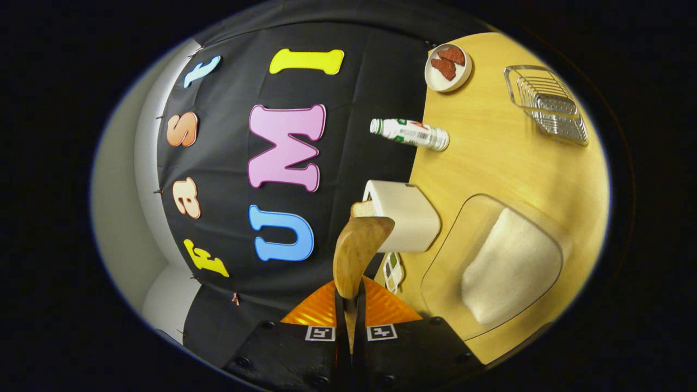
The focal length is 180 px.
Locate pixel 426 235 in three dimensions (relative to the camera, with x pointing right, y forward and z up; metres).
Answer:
(0.181, 0.381, -0.095)

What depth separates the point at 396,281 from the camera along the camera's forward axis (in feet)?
1.774

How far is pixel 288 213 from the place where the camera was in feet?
2.380

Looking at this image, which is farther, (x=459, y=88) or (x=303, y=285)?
(x=303, y=285)

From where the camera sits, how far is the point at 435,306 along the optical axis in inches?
12.45

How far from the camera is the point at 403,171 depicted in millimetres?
675

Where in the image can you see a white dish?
(447, 73)

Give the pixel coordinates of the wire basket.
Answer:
[547,104]

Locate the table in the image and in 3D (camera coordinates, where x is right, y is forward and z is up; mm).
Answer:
(490, 158), at (258, 236, 87)

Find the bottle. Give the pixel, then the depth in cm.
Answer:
(411, 133), 34.8 cm

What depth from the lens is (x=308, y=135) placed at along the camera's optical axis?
0.601 m

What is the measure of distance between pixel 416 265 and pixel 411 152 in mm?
477

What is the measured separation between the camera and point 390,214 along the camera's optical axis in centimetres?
35.8

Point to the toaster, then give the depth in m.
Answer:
(405, 220), 0.360 m

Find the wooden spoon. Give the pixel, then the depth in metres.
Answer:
(359, 253), 0.100 metres

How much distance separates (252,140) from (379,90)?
21.57 inches

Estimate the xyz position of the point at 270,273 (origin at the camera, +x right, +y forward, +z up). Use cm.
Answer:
(-43.4, 81.9, -45.6)

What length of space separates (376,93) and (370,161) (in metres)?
0.311

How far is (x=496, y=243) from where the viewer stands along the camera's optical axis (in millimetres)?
202

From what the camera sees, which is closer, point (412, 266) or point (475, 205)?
point (475, 205)

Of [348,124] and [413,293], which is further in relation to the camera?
[348,124]

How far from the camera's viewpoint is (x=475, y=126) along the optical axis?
10.34 inches

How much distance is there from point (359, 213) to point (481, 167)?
0.295m
